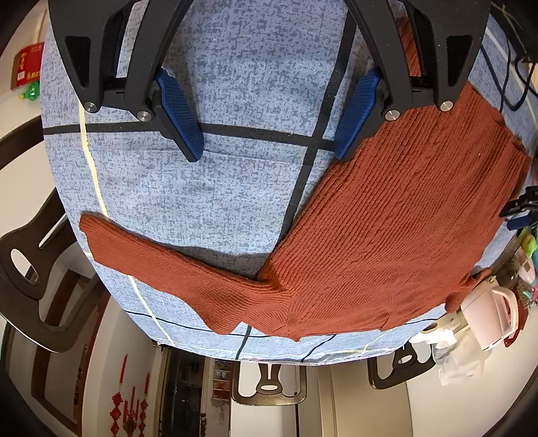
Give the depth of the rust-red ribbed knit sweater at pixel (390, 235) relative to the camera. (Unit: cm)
15.1 cm

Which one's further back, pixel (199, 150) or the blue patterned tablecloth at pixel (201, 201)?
the blue patterned tablecloth at pixel (201, 201)

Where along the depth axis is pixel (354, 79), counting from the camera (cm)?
9.0 cm

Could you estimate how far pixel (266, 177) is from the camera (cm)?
12.8 cm

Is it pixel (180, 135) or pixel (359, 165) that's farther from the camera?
pixel (359, 165)

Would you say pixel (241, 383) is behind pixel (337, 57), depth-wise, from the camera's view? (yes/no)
yes

